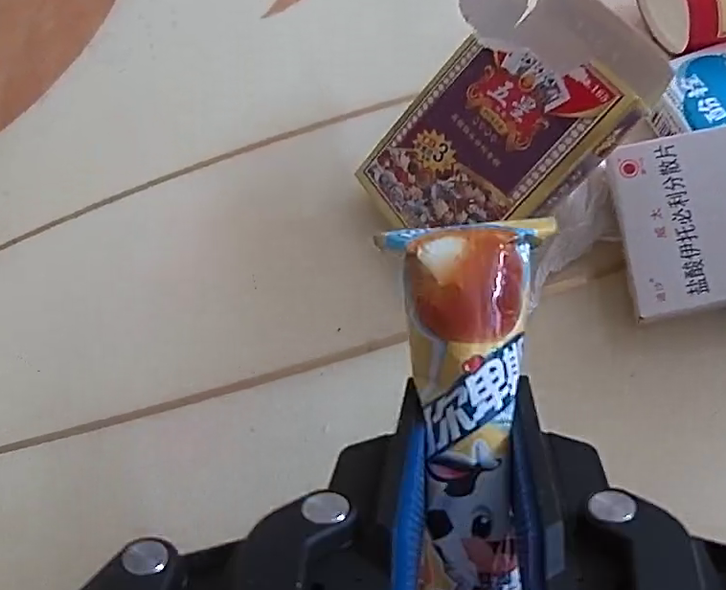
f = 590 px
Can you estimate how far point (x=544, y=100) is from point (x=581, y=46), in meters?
0.021
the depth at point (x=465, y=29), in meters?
0.251
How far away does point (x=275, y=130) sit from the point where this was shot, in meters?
0.249
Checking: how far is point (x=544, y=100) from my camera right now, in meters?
0.166
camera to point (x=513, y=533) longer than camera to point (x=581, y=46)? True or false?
False
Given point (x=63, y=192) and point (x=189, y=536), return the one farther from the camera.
point (x=63, y=192)
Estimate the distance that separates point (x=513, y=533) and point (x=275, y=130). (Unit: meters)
0.200
